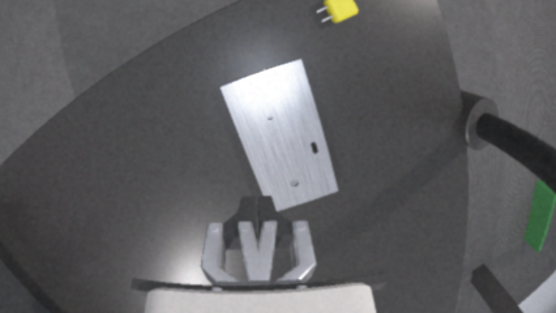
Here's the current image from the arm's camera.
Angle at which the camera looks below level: 67 degrees
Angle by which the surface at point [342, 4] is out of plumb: 90 degrees
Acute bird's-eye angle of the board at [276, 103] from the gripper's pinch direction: 72 degrees
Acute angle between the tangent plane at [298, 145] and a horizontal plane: 0 degrees
